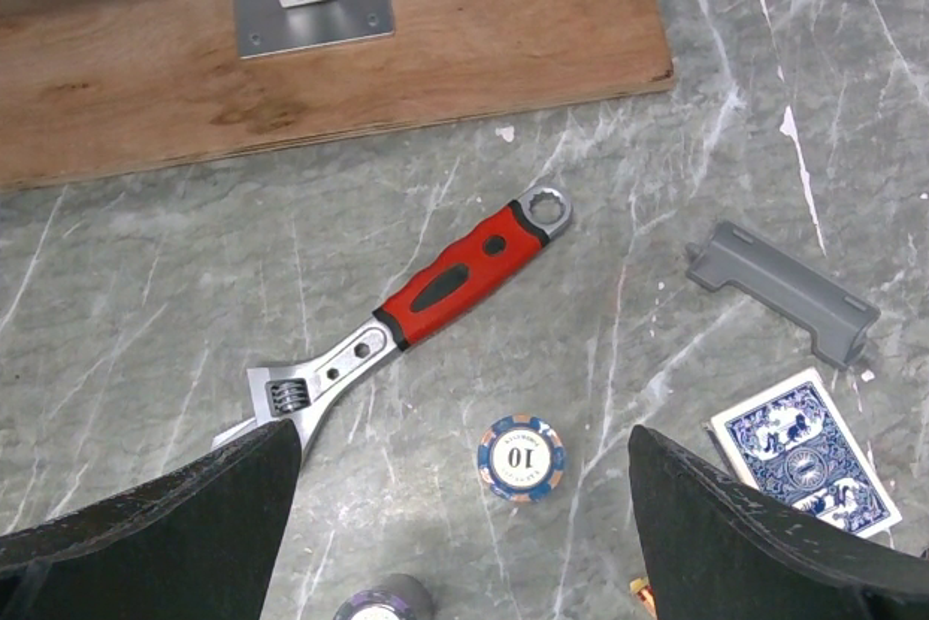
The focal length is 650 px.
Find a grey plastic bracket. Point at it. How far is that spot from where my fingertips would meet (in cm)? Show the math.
Where the fingertips would meet: at (460, 438), depth ≈ 14.9 cm
Grey plastic bracket: at (784, 295), depth ≈ 37.2 cm
Ahead = object depth - fingertip depth = 37.2 - 14.9 = 22.3 cm
Right of the fingertips ≈ 17.9 cm
Down from the fingertips ≈ -5.7 cm
Total distance = sqrt(ahead^2 + right^2 + down^2) = sqrt(22.3^2 + 17.9^2 + (-5.7)^2) = 29.2 cm
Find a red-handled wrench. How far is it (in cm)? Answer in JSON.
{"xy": [430, 307], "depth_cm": 36.7}
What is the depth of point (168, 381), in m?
0.38
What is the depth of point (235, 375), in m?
0.38
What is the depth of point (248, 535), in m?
0.12
